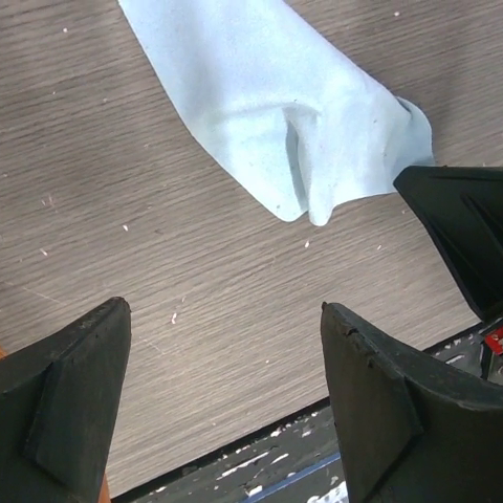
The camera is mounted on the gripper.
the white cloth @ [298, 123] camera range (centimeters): 19.6
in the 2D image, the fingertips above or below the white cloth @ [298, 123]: below
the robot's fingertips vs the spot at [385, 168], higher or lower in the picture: lower
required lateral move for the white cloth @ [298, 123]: right
